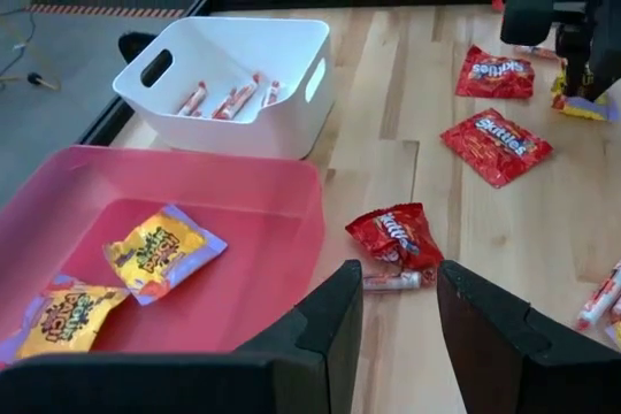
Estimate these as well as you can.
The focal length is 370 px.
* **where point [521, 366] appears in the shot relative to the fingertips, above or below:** below
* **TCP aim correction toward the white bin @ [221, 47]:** left by 187mm, up by 88mm
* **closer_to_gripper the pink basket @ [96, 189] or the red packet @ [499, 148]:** the red packet
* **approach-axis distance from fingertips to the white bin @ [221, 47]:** 389mm
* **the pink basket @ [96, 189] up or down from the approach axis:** down
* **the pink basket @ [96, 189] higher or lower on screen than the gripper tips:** higher
